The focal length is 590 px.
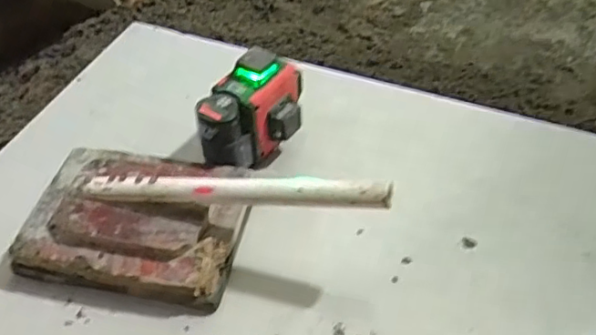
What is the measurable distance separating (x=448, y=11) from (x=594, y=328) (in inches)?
25.53

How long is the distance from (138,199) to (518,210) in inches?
16.66

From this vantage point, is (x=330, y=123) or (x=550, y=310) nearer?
(x=550, y=310)

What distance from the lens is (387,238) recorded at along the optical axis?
2.088ft

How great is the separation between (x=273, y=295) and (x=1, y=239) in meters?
0.306

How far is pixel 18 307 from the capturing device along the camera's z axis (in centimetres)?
60.0

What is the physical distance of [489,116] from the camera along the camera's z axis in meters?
0.735

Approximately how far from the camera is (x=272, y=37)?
0.881 meters

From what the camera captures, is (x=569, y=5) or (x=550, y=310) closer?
(x=550, y=310)

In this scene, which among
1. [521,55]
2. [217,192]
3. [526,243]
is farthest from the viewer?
[521,55]

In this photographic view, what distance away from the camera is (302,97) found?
73.3cm

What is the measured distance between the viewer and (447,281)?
60.5 cm

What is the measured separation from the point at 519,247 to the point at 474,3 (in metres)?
0.572

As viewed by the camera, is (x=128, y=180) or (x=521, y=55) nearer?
(x=128, y=180)

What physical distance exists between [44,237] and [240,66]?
27.4 cm

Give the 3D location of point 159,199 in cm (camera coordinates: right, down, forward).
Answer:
(-13.9, 3.3, 59.1)

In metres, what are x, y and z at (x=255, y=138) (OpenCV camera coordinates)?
(-0.048, -0.033, 0.667)

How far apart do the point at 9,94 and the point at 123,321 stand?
0.488m

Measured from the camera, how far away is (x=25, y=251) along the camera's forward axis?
0.595m

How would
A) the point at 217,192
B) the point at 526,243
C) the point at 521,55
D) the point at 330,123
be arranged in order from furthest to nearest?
the point at 521,55 → the point at 330,123 → the point at 526,243 → the point at 217,192

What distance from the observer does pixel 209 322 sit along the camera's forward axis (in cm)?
58.0

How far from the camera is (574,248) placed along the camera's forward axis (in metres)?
0.634

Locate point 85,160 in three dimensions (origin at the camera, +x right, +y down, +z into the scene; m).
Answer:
(-0.244, -0.008, 0.673)
